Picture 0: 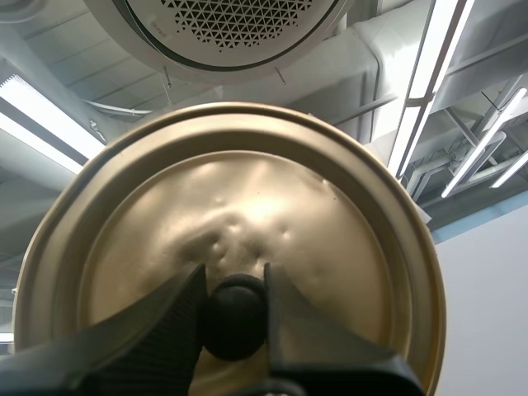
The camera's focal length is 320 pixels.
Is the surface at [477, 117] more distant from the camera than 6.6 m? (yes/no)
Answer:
No
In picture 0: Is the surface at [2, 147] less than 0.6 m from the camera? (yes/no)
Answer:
No
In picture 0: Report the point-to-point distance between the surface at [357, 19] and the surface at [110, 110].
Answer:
Around 1.50 m
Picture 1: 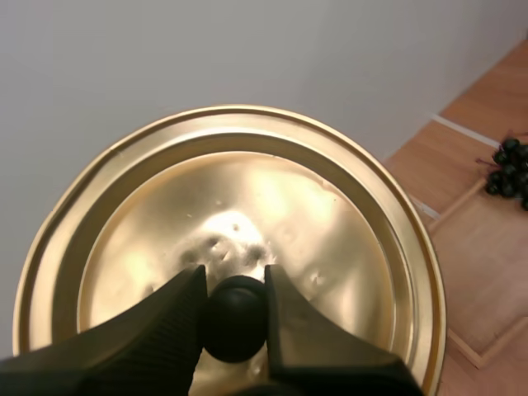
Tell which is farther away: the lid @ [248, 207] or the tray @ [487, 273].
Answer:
The tray
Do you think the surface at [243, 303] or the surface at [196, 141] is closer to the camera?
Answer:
The surface at [243, 303]
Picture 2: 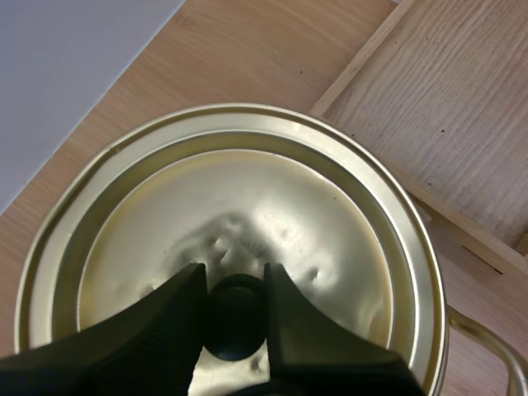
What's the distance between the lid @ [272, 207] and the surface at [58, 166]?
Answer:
Around 0.20 m
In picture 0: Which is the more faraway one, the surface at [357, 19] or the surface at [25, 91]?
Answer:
The surface at [357, 19]
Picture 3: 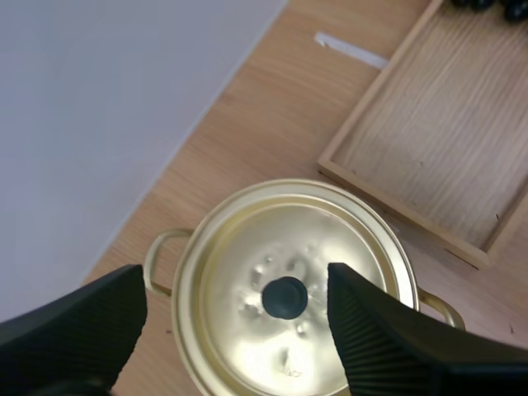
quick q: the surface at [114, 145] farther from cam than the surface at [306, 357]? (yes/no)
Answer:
Yes
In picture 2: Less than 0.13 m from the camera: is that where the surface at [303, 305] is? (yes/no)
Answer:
Yes
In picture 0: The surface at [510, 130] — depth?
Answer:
Around 3.18 m
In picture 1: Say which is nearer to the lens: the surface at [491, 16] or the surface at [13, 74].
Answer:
The surface at [13, 74]
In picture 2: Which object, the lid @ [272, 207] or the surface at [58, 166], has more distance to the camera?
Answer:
The surface at [58, 166]
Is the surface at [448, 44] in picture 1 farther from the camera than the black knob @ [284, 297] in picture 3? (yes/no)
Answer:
Yes
